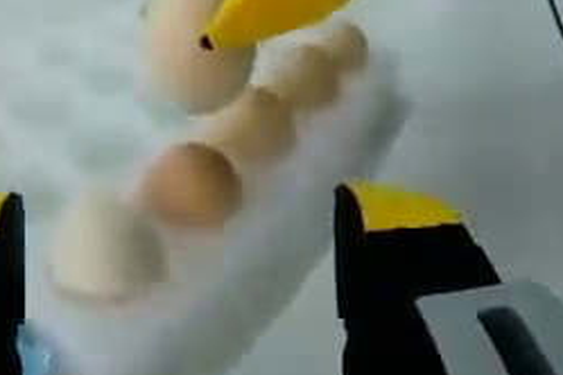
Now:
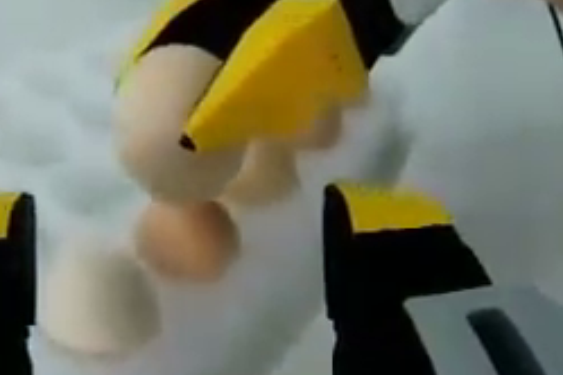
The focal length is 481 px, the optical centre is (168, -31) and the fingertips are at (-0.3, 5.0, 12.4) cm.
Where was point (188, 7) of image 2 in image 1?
out of view
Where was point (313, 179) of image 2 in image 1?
[313, 138]
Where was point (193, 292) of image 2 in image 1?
[198, 239]
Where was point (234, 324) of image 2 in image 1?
[238, 270]
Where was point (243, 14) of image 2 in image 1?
out of view
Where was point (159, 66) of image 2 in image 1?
out of view
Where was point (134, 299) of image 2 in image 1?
[142, 246]
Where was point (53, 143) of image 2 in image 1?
[64, 106]
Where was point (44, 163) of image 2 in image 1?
[55, 124]
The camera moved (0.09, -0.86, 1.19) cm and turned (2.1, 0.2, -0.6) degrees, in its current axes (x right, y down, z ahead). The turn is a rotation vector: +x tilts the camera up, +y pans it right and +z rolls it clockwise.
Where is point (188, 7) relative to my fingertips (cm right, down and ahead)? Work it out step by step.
Same point in image 1: out of view, so can't triangulate
Depth ≈ 16.8 cm
Right of the camera = (x - centre x) × depth / focal length = (188 - 168) × 16.8 / 481 = 0.7 cm
Down from the camera = (y - centre y) × depth / focal length = (7 - (-31)) × 16.8 / 481 = 1.3 cm
From the fingertips = (right, down, depth) - fingertips = (0.7, 1.3, 16.8) - (-0.3, 5.0, 12.4) = (1.0, -3.7, 4.4) cm
Between the fingers? no
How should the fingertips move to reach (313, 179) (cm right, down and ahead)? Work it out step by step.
Same point in image 1: (313, 138)
Lens distortion: too large to triangulate
Depth ≈ 21.1 cm
Right of the camera ≈ 7.1 cm
Down from the camera ≈ 10.3 cm
From the fingertips = (right, down, depth) - fingertips = (7.1, 10.3, 21.1) - (-0.3, 5.0, 12.4) = (7.4, 5.3, 8.7) cm
Between the fingers? no
